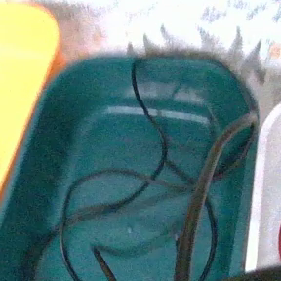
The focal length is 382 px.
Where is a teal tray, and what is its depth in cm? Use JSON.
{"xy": [74, 134], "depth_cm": 34.7}
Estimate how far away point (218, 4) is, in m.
0.377
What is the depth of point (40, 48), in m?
0.387
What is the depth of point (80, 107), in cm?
34.0
